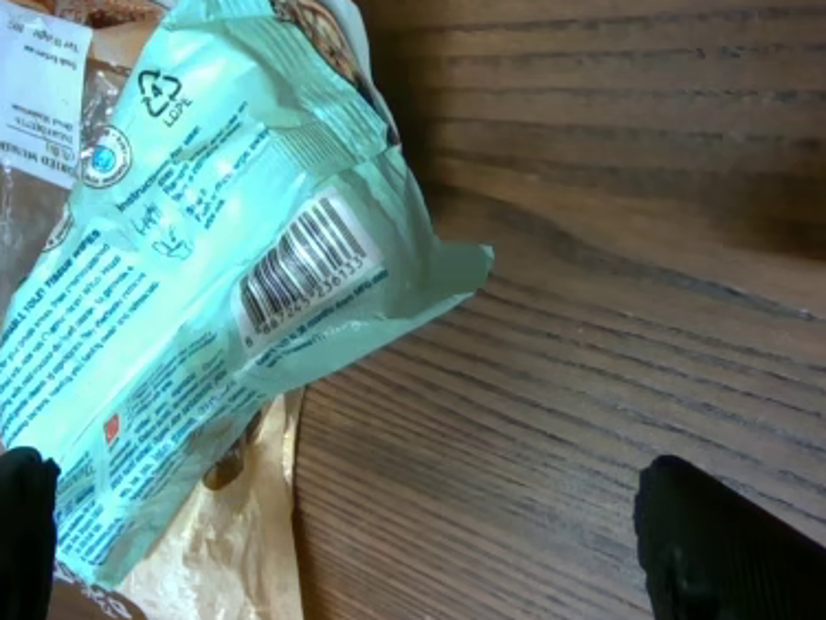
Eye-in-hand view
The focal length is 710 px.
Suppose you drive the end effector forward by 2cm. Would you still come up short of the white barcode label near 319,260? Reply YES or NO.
YES.
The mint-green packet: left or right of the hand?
Left.
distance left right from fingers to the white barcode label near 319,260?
0.8cm to the left.
